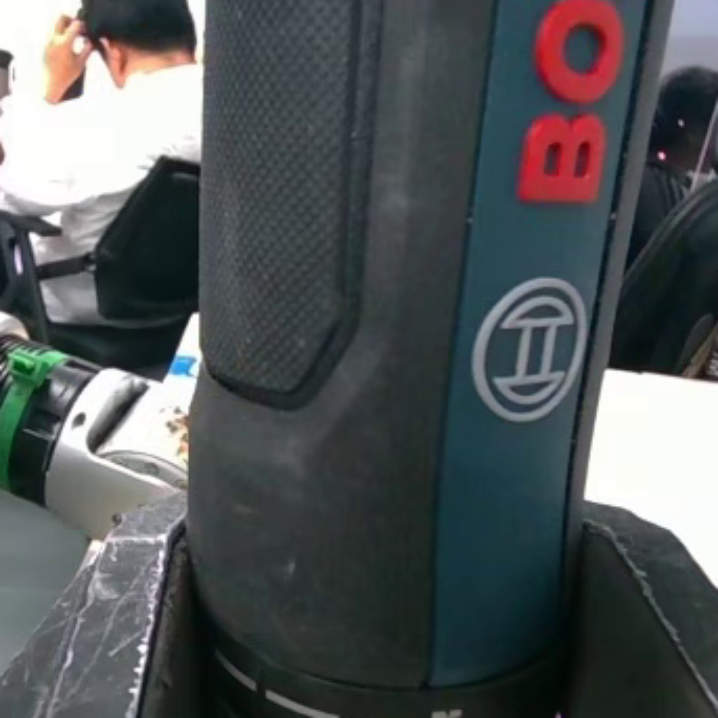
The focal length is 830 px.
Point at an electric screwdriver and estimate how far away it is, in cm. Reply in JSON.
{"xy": [432, 93], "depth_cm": 5.7}
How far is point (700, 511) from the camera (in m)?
0.486
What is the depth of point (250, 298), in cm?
6.5
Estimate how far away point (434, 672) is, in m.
0.071
